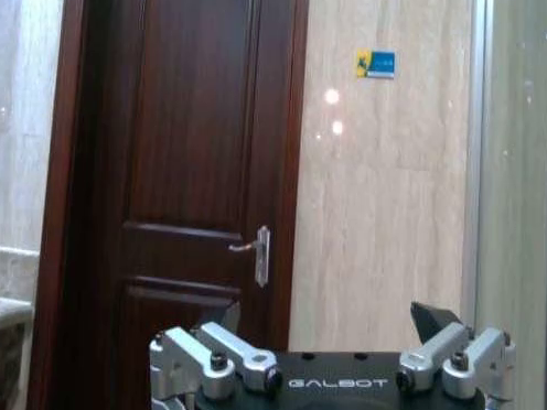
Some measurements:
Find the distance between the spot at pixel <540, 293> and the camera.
2.8 feet.
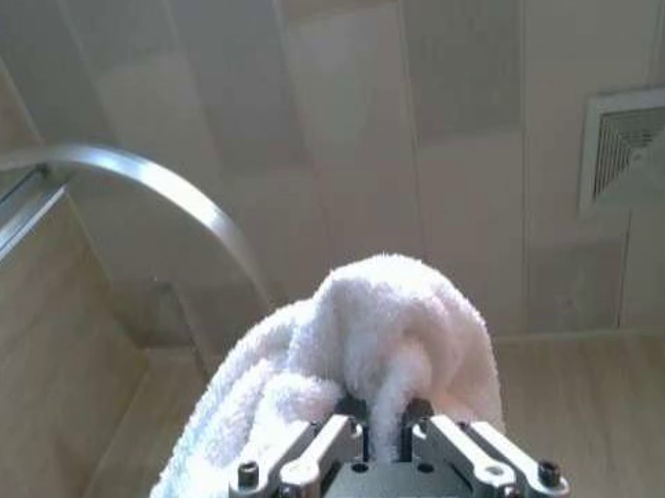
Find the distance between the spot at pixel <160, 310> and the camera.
4.5 feet.
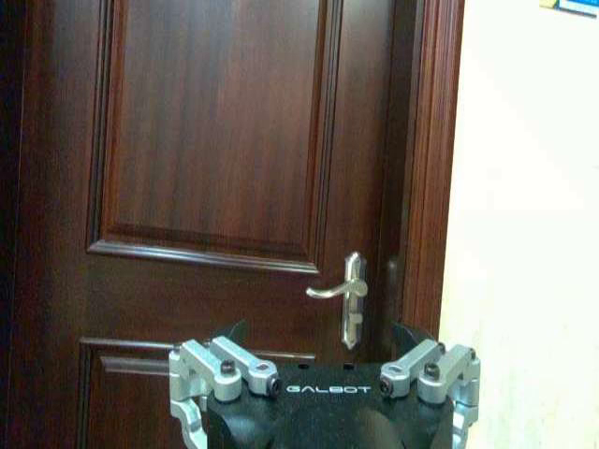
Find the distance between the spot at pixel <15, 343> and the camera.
1.7 feet.
